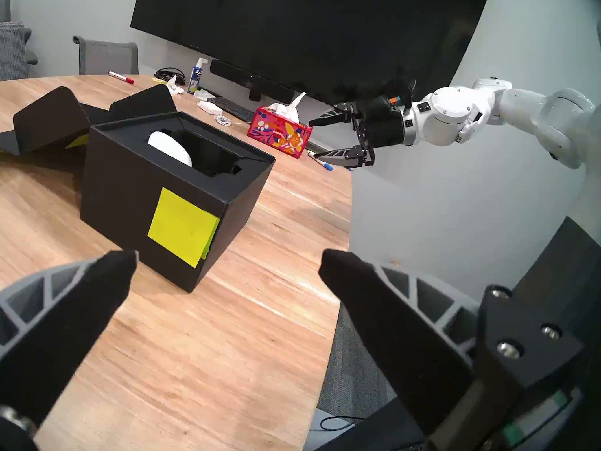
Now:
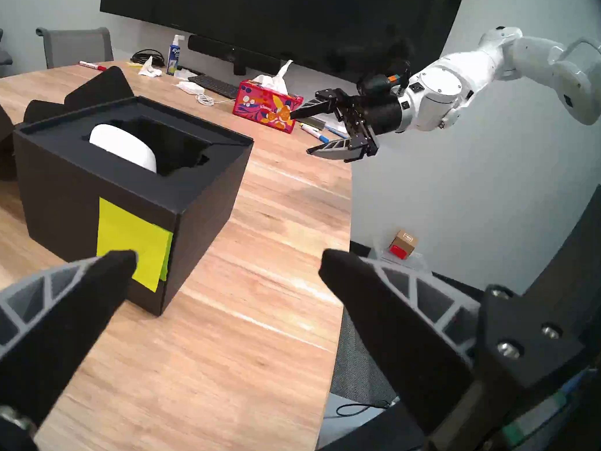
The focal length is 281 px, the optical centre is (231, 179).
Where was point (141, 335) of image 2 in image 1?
[176, 306]
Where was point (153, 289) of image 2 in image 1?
[193, 265]
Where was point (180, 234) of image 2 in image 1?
[223, 221]
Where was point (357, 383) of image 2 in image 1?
[340, 403]
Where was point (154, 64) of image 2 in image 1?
[177, 83]
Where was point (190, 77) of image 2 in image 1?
[209, 98]
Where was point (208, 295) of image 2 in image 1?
[229, 282]
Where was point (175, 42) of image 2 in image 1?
[199, 65]
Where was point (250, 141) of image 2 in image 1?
[273, 159]
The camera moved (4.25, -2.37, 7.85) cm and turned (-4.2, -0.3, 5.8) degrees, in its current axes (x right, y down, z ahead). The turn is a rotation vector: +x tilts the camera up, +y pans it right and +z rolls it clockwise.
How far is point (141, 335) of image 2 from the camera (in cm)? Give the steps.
Match in image 1: (176, 306)
Lens distortion: too large to triangulate
Depth ~ 28.3 cm
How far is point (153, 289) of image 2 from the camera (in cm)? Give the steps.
Match in image 1: (193, 265)
Lens distortion: small
With the camera's turn undone = (193, 265) rotated by (4.2, 0.3, -5.8) degrees = (203, 246)
Disparity in x = 203 - 153 = 50 px
Pixels from centre = 203 - 231 = -28 px
Depth = (focal length * move right - pixels from centre * move ahead) / disparity = (281 * 4.25 - (-28) * 7.85) / 50 = (1194.25 - (-219.8)) / 50 = 1414.05 / 50 = 28.3 cm
